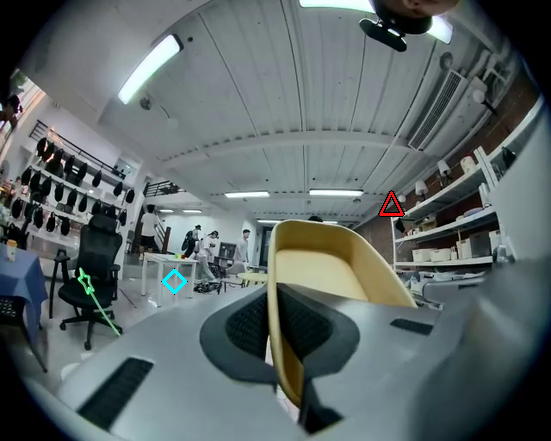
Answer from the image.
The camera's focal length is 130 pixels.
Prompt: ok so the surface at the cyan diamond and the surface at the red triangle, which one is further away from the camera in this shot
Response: surface at the red triangle

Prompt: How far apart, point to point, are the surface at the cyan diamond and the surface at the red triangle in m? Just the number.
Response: 5.82

